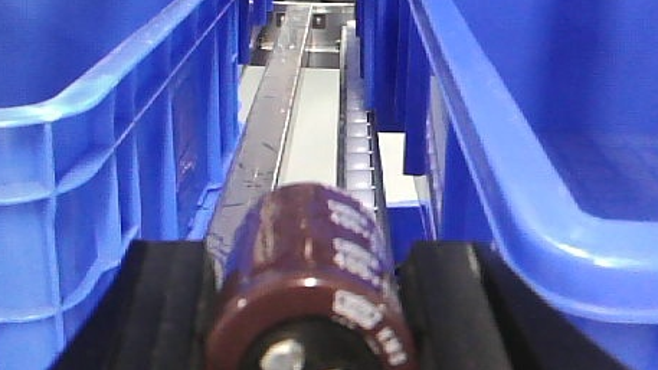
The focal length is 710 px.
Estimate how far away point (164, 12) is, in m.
0.373
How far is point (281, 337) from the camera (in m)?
0.092
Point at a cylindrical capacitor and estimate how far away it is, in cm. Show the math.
Position in the image: (310, 352)
Edge pixels: (213, 326), (406, 326)
Apparent span = 406 - 213 = 193 px
Actual span ≈ 2.5 cm
Depth = focal length × actual span / apparent span = 710 × 2.5 / 193 = 9.2 cm
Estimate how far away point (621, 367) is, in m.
0.081
